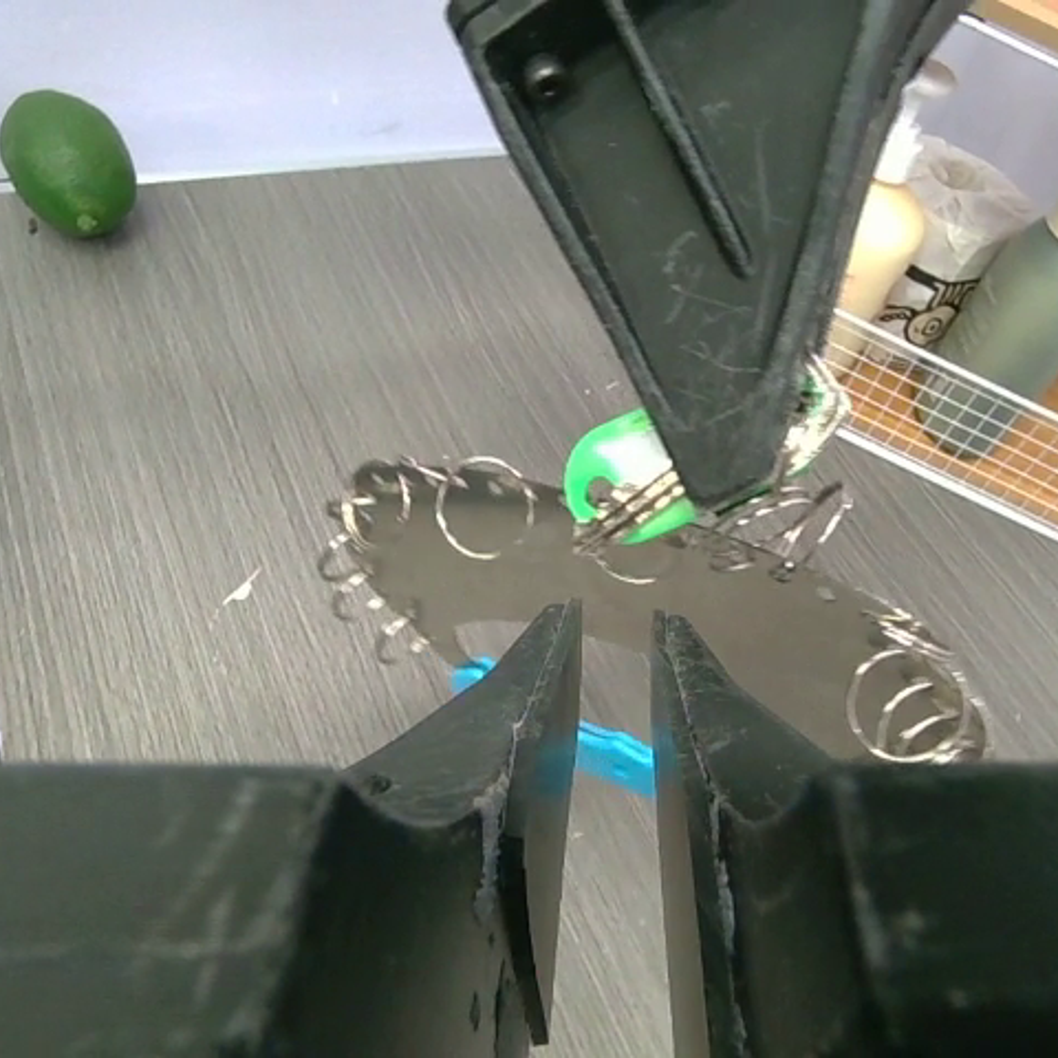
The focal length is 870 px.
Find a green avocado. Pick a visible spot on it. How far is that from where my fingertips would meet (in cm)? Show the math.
Where the fingertips would meet: pixel (610, 632), depth ≈ 14.9 cm
Green avocado: pixel (67, 164), depth ≈ 46.2 cm
Ahead = object depth − fingertip depth = 46.2 − 14.9 = 31.3 cm
Right of the fingertips ≈ -30.0 cm
Down from the fingertips ≈ -21.5 cm
Distance = √(ahead² + right² + down²) = √(31.3² + (-30.0)² + (-21.5)²) = 48.4 cm
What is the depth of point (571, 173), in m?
0.137
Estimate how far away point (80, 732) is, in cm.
34.0
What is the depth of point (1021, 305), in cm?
46.7
